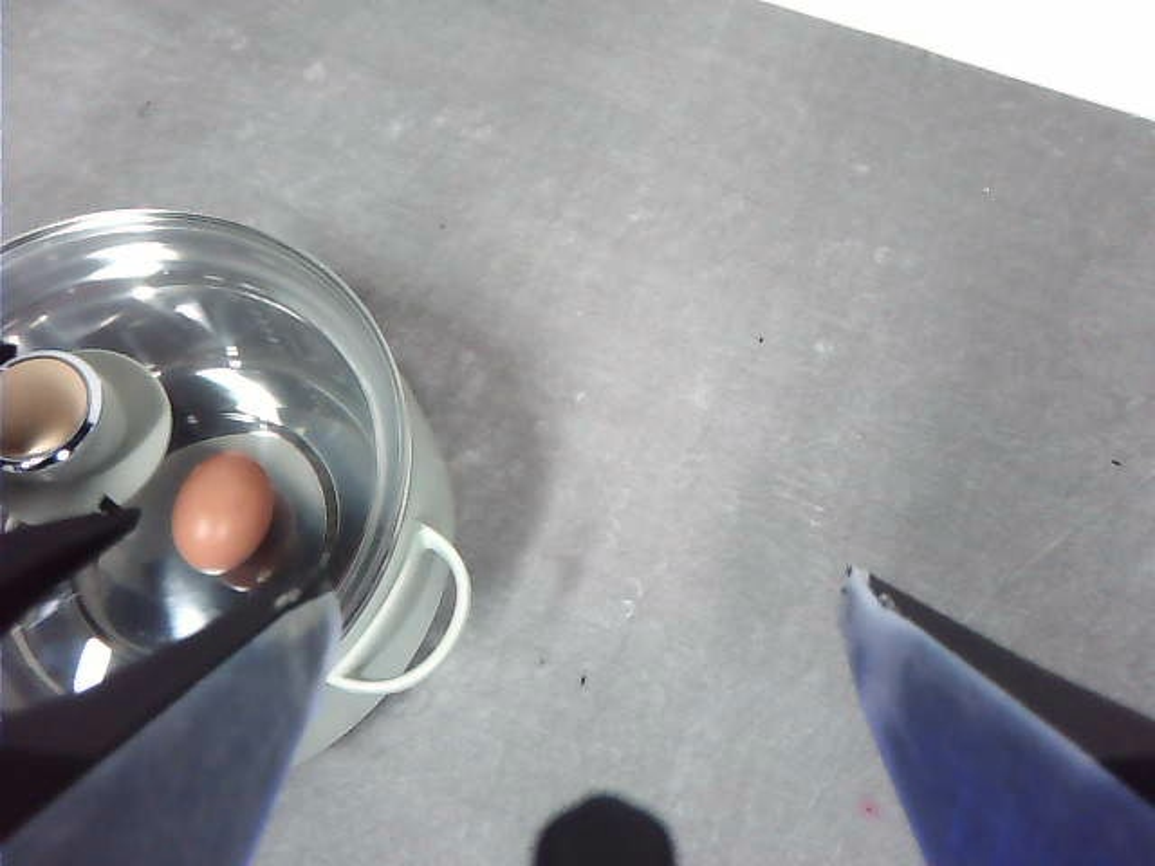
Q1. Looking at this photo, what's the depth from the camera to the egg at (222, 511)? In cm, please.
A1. 38.3

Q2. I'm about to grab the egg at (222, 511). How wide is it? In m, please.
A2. 0.046

